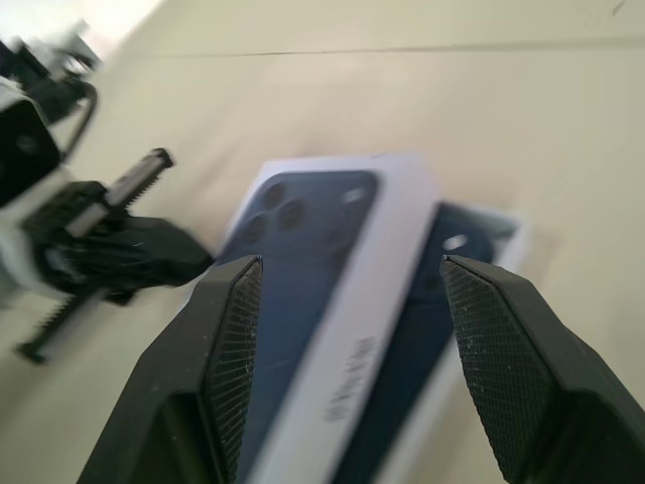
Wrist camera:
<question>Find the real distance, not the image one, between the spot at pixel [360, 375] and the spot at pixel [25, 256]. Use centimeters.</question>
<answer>16.9 cm.</answer>
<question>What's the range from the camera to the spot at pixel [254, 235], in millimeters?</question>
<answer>202 mm.</answer>
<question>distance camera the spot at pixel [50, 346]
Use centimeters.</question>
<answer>18.7 cm.</answer>
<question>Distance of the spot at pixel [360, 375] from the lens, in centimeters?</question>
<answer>14.1 cm.</answer>
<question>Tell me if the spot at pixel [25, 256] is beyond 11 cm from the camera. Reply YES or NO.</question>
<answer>YES.</answer>
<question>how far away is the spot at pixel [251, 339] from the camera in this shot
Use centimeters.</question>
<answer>8.4 cm.</answer>
